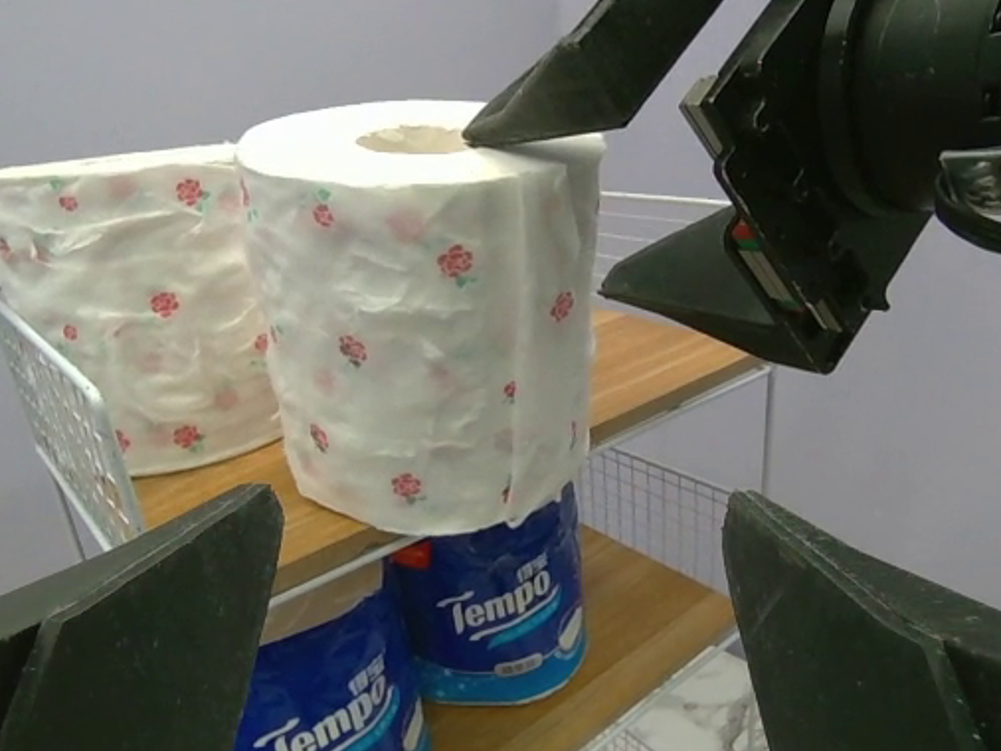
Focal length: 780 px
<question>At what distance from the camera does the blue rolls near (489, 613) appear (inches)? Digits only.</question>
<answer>14.4</answer>
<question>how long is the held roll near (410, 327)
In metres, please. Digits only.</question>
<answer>0.146</answer>
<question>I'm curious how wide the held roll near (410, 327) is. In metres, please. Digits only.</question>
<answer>0.098</answer>
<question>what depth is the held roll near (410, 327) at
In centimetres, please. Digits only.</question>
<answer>21.1</answer>
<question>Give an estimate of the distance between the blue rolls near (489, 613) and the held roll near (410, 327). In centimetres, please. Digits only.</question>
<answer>19.6</answer>
